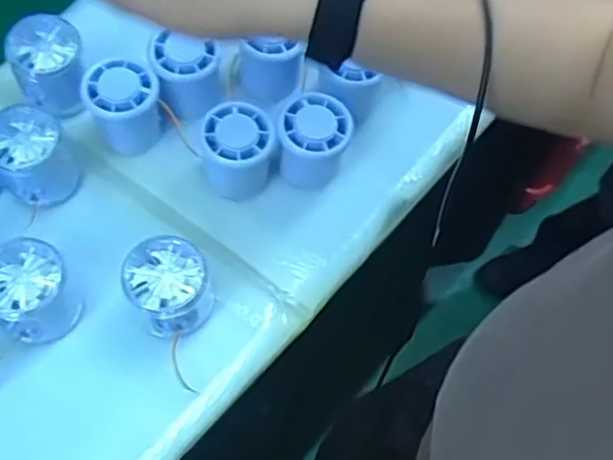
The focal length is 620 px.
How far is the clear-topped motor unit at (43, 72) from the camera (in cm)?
49.1
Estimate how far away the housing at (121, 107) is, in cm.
48.6
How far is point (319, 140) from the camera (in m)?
0.454
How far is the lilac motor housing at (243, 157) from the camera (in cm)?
47.7
